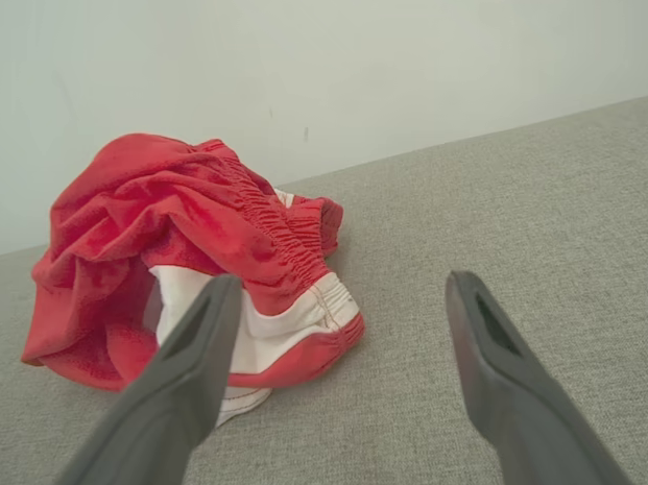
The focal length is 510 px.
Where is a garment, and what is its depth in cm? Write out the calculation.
Position in the image: (168, 218)
Edges: (51, 236), (361, 317)
Apparent size = √((361 − 51)² + (317 − 236)²) = 320 px
Physical size ≈ 14.6 cm
Depth = focal length × physical size / apparent size = 510 × 14.6 / 320 = 23.3 cm
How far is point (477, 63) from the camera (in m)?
0.60
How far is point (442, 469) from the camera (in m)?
0.20
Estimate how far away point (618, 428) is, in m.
0.19
